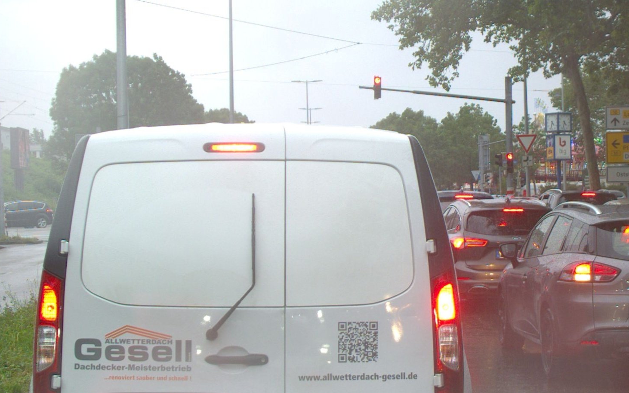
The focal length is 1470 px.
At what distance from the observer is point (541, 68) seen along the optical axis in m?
52.9

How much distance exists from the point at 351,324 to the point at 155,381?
29.9 inches

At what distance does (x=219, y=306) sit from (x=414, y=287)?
736mm

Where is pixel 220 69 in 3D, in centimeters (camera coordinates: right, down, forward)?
(-35, -47, 551)

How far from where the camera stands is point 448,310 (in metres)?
5.53

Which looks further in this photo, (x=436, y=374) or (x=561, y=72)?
(x=561, y=72)

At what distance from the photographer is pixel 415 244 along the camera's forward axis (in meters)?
5.54

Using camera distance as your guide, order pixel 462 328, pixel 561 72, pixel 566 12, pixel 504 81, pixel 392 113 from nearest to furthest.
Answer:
pixel 392 113, pixel 462 328, pixel 566 12, pixel 504 81, pixel 561 72

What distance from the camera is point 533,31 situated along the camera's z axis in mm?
54526

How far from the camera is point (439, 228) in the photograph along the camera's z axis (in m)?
5.60

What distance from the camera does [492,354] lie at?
18.1 ft

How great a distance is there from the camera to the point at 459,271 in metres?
5.46

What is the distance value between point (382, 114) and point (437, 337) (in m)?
0.85

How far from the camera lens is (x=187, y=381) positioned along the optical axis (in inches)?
216

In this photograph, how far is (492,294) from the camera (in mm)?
5497

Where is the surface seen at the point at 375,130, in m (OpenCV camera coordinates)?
(0.23, -0.25, 5.54)

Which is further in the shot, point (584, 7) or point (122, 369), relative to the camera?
point (584, 7)

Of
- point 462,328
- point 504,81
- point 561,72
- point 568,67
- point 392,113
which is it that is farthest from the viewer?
point 561,72

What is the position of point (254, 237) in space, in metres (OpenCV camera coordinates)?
(-0.23, 0.15, 5.51)

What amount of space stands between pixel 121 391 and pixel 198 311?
1.35 ft

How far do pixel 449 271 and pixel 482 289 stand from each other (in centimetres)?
14

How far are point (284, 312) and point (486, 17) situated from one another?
4721 centimetres

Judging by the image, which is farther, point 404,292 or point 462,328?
point 462,328
